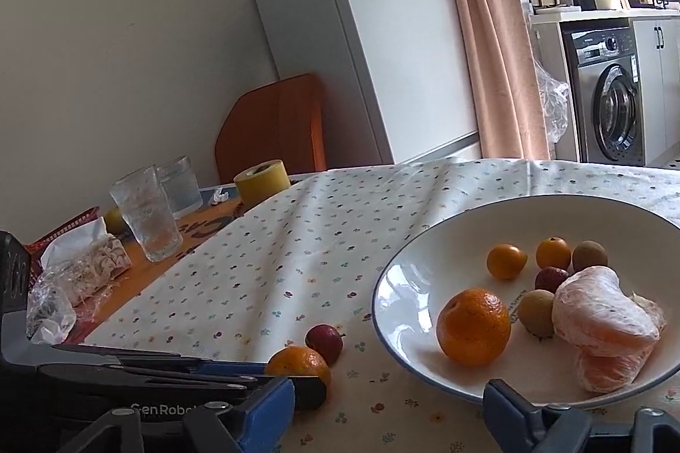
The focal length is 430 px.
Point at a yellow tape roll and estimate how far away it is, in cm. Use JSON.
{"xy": [264, 180], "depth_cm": 59.7}
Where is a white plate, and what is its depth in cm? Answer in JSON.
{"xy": [658, 263], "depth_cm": 23.7}
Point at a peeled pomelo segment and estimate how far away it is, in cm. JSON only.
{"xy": [591, 315], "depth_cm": 17.8}
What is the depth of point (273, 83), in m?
1.25
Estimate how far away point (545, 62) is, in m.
1.37
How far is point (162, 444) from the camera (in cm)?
7.6
